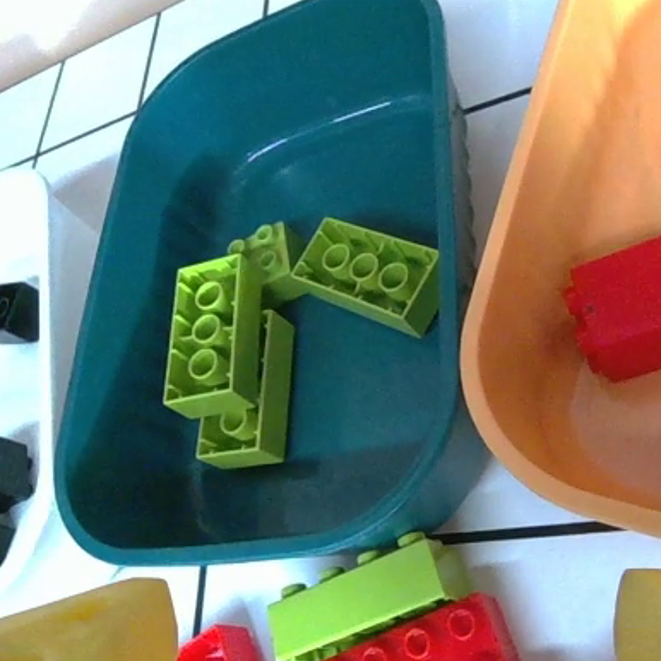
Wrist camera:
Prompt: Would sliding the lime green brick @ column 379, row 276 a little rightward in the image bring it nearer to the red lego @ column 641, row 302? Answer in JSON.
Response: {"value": "yes"}

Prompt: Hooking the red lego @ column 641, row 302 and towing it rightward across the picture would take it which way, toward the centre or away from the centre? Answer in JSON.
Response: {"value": "away from the centre"}

